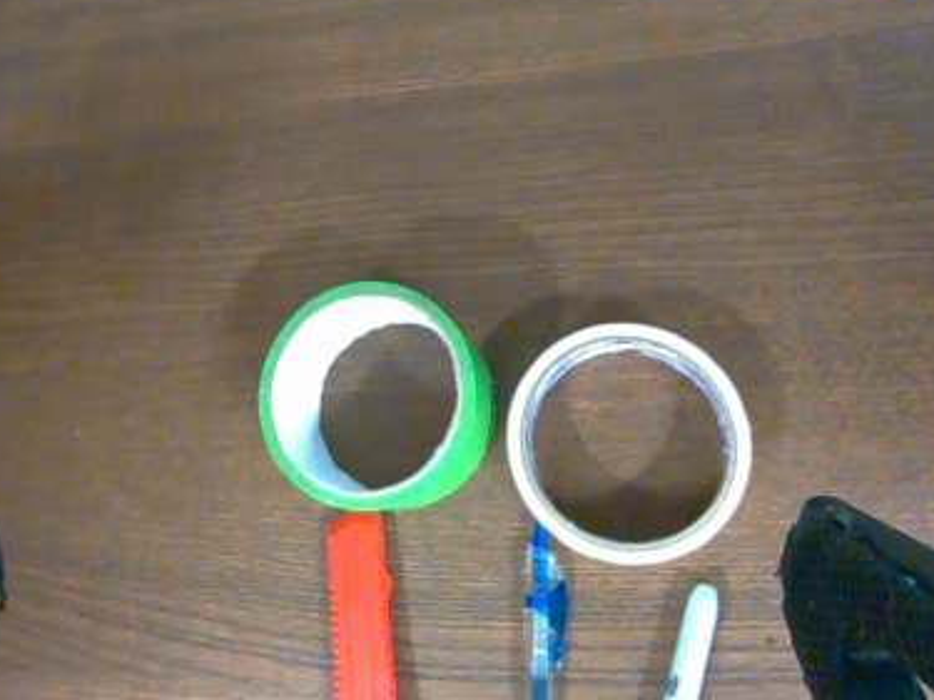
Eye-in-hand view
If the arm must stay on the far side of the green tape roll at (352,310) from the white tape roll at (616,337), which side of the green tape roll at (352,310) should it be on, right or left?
left
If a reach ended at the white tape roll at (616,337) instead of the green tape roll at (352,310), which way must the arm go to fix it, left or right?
left
